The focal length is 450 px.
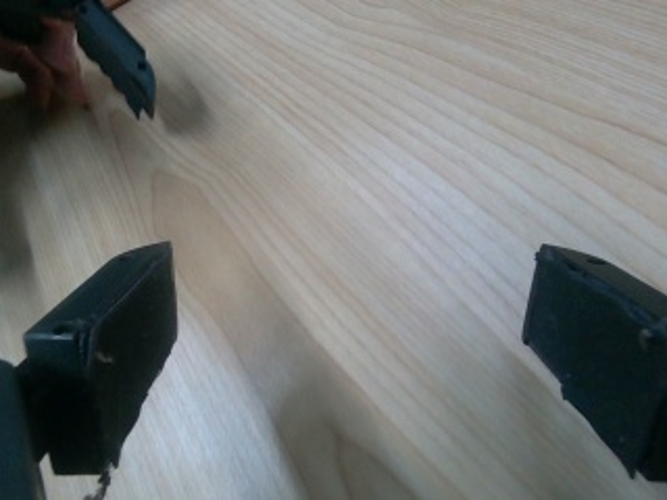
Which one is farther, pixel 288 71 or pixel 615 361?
pixel 288 71

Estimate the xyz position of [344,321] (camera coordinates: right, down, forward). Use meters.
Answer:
(0.003, 0.020, 0.129)

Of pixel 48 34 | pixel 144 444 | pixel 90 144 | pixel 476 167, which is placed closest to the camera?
pixel 144 444

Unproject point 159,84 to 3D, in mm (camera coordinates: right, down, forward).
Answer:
(-86, -81, 217)

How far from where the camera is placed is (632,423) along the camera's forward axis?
7.0 cm

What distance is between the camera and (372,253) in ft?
0.458

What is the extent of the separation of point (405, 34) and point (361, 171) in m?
0.079

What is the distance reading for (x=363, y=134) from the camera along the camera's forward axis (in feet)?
0.553

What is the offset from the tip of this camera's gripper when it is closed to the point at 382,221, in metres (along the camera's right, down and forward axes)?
(0.014, -0.015, 0.033)

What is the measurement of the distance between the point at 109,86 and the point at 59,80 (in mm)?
23

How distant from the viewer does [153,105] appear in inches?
6.52

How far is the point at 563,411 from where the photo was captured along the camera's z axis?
0.348 ft

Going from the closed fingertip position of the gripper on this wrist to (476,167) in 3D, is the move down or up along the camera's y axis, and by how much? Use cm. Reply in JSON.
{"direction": "up", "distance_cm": 3.3}

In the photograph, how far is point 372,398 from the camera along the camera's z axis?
0.116 meters

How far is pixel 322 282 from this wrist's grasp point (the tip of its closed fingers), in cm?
2.6

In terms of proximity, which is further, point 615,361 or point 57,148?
point 57,148

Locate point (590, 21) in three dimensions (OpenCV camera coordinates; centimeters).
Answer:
(9.7, -8.6, 17.6)

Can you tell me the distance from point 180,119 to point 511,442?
0.574ft

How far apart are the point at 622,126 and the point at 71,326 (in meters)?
0.161

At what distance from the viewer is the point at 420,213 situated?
144 millimetres

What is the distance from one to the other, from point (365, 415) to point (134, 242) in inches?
4.12

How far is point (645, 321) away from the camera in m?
0.067

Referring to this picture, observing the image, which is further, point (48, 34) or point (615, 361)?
point (48, 34)

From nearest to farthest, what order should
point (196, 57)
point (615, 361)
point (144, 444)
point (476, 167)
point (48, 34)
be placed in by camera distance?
point (615, 361) → point (144, 444) → point (476, 167) → point (48, 34) → point (196, 57)

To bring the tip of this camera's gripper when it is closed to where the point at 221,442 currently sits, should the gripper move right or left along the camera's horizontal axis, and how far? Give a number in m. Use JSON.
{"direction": "left", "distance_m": 0.031}

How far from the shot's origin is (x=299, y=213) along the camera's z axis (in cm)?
15.4

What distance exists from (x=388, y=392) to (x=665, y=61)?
0.145 m
